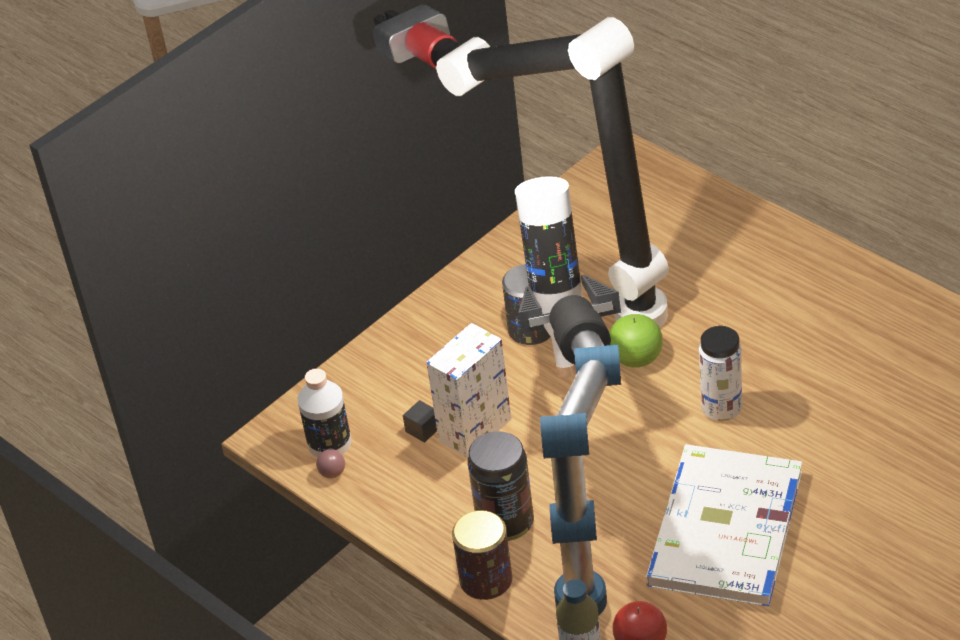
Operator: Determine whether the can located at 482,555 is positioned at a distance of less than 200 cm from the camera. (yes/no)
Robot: no
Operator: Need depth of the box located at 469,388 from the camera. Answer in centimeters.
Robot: 311 cm.
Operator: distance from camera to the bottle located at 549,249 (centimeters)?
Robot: It's about 308 cm away.
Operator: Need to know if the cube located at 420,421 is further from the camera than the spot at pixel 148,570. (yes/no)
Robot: yes
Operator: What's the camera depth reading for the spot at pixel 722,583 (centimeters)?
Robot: It's 295 cm away.
